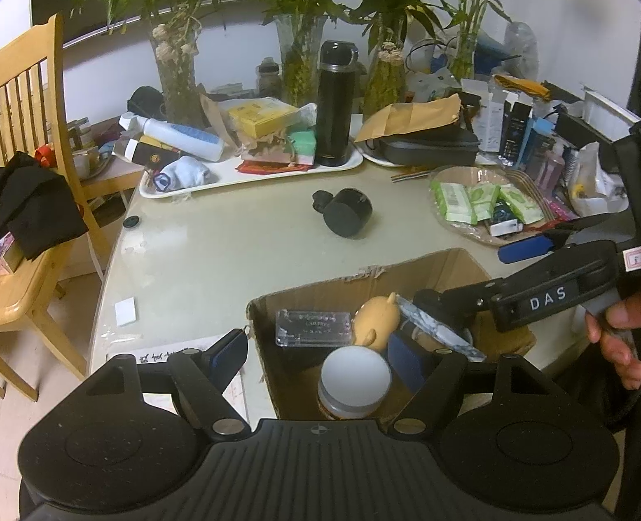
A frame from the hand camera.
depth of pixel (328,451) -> roughly 5.3 cm
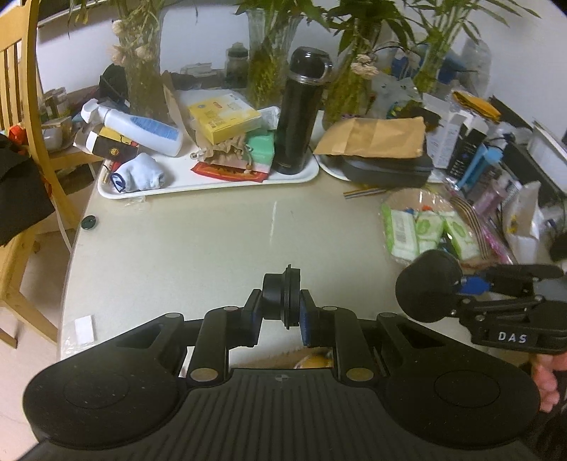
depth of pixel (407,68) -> roughly 86.1 cm
